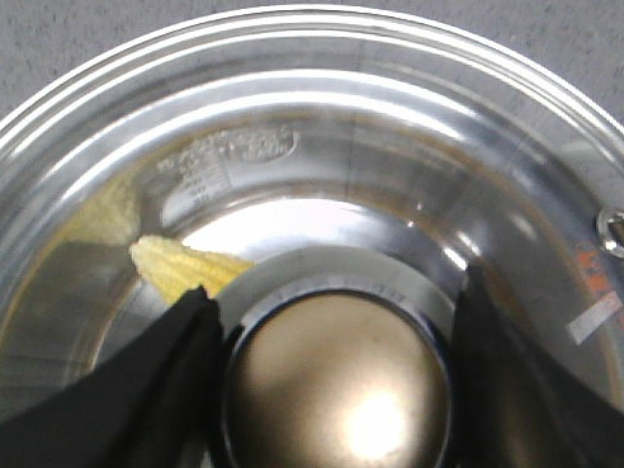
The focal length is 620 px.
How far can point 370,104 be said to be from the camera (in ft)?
0.707

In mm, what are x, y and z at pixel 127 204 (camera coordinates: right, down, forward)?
(-71, -11, 245)

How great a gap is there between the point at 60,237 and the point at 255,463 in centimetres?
14.9

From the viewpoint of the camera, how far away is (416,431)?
10.5 cm

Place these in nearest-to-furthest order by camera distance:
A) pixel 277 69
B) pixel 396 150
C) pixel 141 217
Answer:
pixel 277 69, pixel 396 150, pixel 141 217

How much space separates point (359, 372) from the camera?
0.107 metres

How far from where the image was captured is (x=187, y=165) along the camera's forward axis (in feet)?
0.800

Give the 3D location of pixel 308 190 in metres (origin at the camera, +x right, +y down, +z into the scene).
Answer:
(-0.001, -0.020, 0.284)

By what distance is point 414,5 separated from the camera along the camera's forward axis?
410 mm

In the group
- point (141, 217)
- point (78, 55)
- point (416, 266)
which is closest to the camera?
point (141, 217)

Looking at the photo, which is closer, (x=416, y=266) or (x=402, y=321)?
(x=402, y=321)

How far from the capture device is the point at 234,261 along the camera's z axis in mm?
277

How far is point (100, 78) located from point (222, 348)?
10.5 cm

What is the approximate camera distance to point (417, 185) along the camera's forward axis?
10.02 inches

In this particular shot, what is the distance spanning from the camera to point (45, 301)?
234 millimetres

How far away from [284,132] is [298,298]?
0.132 meters

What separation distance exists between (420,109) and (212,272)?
0.374ft

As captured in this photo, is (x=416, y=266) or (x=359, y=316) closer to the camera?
(x=359, y=316)

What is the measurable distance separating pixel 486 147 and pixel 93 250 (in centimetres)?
15.4

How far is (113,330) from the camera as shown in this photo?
27.5 centimetres

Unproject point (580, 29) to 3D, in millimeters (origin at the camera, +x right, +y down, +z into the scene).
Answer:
(180, -137, 403)

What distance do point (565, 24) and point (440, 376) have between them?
1.209ft

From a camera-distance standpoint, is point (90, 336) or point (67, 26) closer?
point (90, 336)
